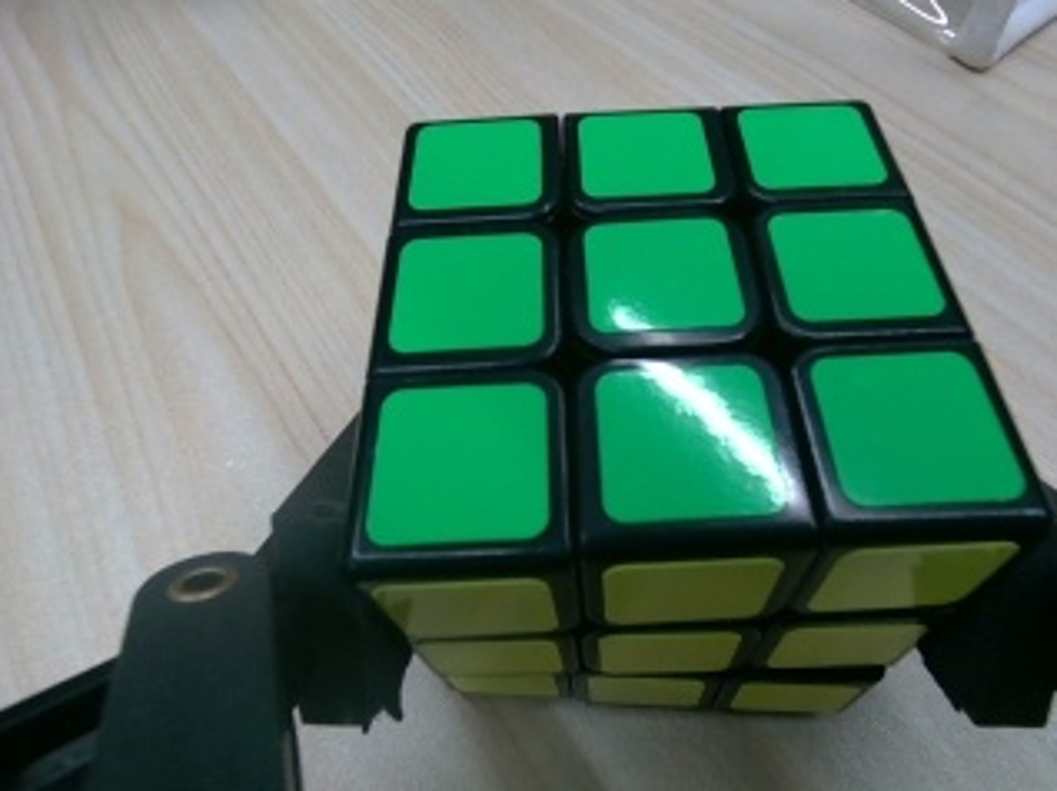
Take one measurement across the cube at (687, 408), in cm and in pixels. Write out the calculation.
Physical span ≈ 5.6 cm
Opposite edges: (363, 408), (1005, 408)
Span in pixels = 1005 − 363 = 642 px
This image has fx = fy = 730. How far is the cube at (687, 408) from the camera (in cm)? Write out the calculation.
Distance from the camera = focal length × physical span / span in pixels = 730 × 5.6 / 642 = 6.4 cm
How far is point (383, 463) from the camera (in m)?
0.062
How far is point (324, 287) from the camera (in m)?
0.148
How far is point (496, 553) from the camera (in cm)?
5.8
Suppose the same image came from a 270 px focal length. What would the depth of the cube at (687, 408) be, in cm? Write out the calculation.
Distance from the camera = focal length × physical span / span in pixels = 270 × 5.6 / 642 = 2.4 cm
